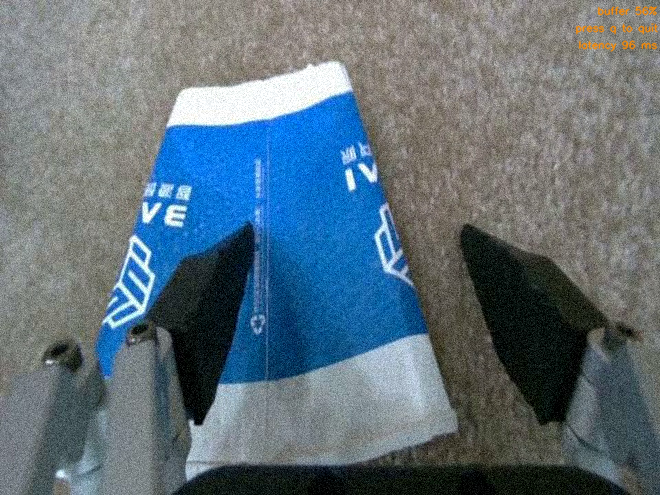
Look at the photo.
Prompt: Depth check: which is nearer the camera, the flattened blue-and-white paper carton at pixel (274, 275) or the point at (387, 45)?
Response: the flattened blue-and-white paper carton at pixel (274, 275)

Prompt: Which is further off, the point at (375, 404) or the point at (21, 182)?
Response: the point at (21, 182)

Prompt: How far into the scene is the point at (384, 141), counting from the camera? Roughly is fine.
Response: 16 centimeters

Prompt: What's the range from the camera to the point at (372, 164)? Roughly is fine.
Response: 15 centimeters

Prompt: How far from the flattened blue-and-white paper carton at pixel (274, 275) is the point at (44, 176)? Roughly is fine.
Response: 15 centimeters

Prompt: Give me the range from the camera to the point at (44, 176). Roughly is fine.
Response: 18 centimeters

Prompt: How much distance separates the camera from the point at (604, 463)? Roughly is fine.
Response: 8 centimeters

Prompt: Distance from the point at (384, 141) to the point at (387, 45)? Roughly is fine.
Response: 4 centimeters

